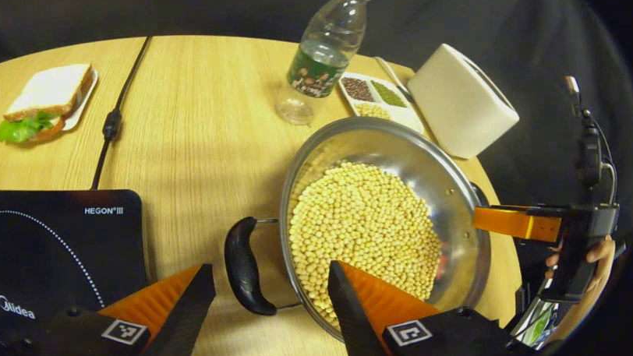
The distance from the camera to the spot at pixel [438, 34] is 52 cm.
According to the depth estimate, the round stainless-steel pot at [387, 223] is 29 cm from the camera.
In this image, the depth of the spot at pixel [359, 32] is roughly 21 cm.
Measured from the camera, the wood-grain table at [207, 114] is 28 cm away.
